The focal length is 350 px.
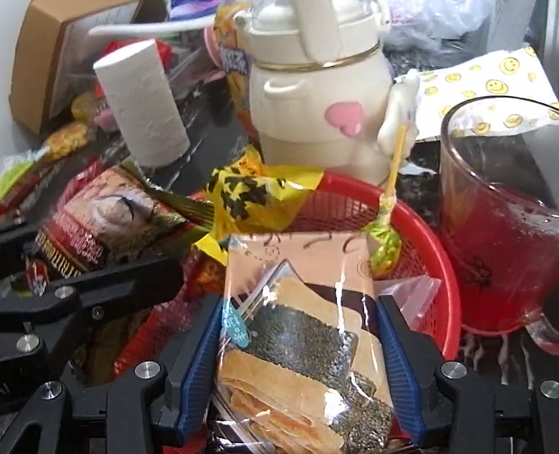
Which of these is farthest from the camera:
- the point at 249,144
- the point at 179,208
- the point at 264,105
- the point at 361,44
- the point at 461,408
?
the point at 249,144

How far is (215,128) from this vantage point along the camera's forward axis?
400 mm

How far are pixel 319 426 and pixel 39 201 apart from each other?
45.7 cm

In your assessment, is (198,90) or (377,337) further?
(198,90)

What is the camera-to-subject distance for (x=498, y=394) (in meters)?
0.07

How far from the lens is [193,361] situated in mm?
85

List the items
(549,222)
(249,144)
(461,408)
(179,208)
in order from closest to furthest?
(461,408), (549,222), (179,208), (249,144)

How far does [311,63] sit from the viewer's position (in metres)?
0.17

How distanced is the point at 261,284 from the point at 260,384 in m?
0.04

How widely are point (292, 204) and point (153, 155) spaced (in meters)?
0.25

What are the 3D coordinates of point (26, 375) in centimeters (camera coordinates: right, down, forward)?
(-6.8, 4.0, 6.8)

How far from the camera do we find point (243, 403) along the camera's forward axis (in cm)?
8.9

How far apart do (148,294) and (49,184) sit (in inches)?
16.06

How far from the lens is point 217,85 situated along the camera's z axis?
50.7cm

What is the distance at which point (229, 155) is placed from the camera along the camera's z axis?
352 mm

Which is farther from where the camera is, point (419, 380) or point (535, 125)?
point (535, 125)

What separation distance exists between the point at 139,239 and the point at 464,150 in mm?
150

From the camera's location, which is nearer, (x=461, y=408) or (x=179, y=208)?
(x=461, y=408)

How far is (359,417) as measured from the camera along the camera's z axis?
0.09 m

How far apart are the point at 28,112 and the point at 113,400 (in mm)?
624

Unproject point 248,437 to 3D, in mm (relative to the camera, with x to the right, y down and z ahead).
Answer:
(-9, 58, 82)

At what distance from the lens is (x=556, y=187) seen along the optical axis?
0.14m

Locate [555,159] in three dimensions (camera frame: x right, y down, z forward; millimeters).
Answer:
(140, -33, 133)
